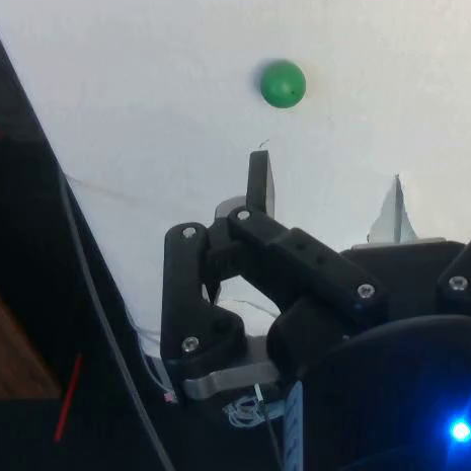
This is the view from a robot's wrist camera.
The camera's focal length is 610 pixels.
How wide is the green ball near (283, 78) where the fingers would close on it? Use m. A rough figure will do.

0.04 m or so.

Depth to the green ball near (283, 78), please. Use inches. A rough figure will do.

Roughly 22 in from the viewpoint.

